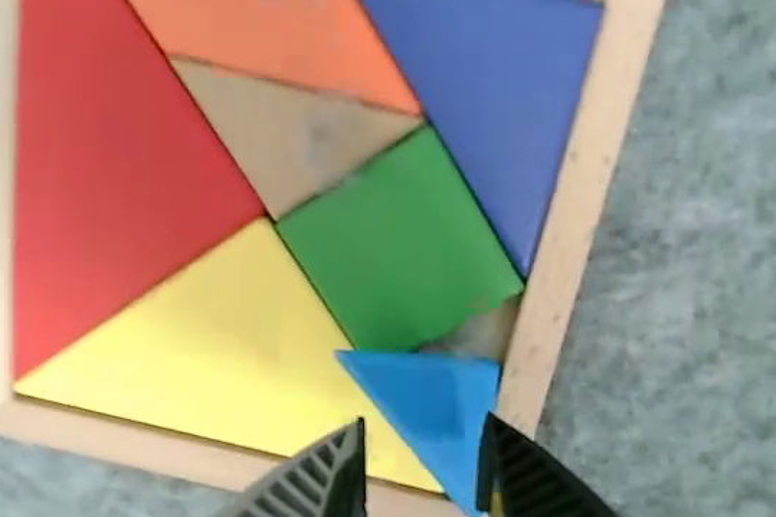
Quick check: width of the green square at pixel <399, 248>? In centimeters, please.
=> 3.6 cm
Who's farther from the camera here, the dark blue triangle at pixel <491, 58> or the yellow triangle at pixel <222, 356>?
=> the yellow triangle
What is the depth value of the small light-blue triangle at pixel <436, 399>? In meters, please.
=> 0.136 m
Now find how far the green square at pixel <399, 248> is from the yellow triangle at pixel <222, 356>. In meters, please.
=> 0.044 m
